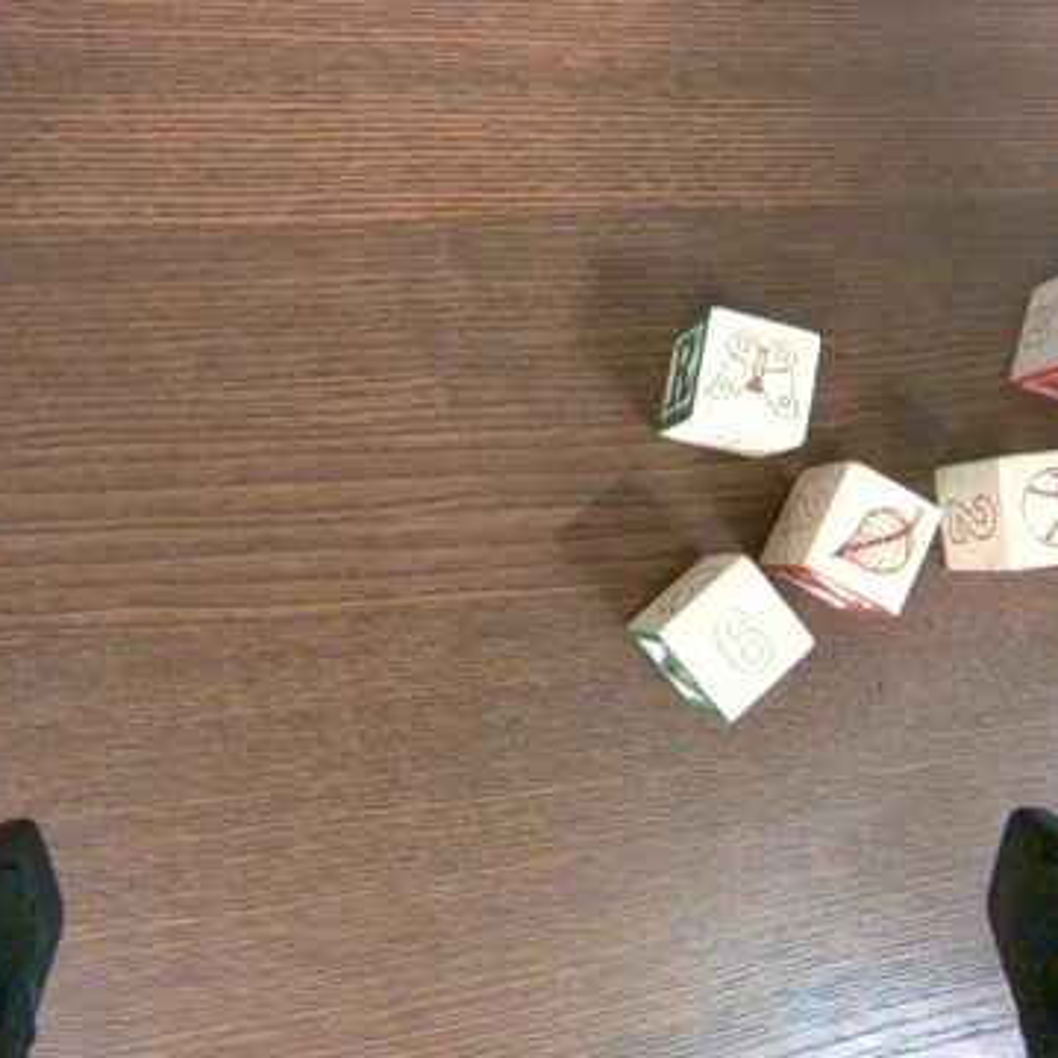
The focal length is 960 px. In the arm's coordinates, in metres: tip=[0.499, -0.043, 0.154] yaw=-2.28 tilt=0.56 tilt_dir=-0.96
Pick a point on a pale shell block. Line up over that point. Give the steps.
Pale shell block: pixel (721, 636)
Where the gripper would land: (433, 708)
Gap right in the image ≈ 0.070 m
Gap up in the image ≈ 0.020 m
Image right, in the arm's axes = (cos(yaw), sin(yaw)) = (cos(-2.28), sin(-2.28)) = (-0.651, -0.759)
Image up, in the arm's axes = (-sin(yaw), cos(yaw)) = (0.759, -0.651)
Move = gap right × image right + gap up × image up = 0.070 × (-0.651, -0.759) + 0.020 × (0.759, -0.651) = (-0.030, -0.066) m
Target = tip + move = (0.499, -0.043) + (-0.030, -0.066) = (0.469, -0.109) m
Length of the move = √((-0.030)² + (-0.066)²) = 0.072 m
Lined up to begin with (within 0.02 m)? 0.072 ≥ 0.02, so no
